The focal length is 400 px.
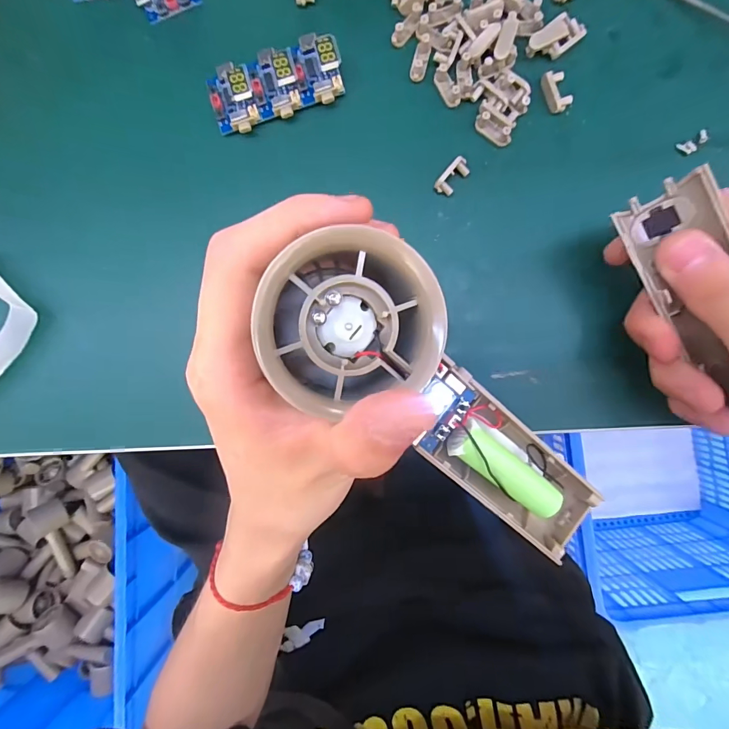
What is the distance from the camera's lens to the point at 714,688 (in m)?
0.848

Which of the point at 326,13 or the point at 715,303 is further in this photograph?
the point at 326,13

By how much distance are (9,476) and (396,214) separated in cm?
101.7

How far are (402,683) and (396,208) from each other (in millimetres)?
336

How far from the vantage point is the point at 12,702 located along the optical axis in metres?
0.700

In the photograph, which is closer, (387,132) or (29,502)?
(387,132)

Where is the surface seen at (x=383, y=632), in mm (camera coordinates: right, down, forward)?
(15, 216, 320)

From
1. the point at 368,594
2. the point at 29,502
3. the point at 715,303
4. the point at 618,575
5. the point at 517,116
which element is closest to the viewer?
the point at 715,303

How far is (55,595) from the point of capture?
77.0cm

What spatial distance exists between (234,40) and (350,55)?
0.059 m

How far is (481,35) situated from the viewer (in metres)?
0.189

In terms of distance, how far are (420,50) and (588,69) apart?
0.272ft

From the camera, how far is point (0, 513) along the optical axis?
81.6 cm

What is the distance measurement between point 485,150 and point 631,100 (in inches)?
2.93

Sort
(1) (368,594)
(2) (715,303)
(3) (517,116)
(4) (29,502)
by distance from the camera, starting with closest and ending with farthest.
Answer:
(2) (715,303)
(3) (517,116)
(1) (368,594)
(4) (29,502)

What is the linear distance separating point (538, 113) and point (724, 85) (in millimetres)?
88

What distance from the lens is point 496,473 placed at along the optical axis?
0.497 feet

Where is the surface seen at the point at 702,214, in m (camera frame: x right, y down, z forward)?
(0.135, -0.060, 0.159)

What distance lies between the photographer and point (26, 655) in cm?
71.7

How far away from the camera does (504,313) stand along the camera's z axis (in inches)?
7.89

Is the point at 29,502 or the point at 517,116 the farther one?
the point at 29,502

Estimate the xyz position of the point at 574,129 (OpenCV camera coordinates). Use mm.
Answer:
(103, -116, 196)

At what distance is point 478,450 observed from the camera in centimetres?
14.7
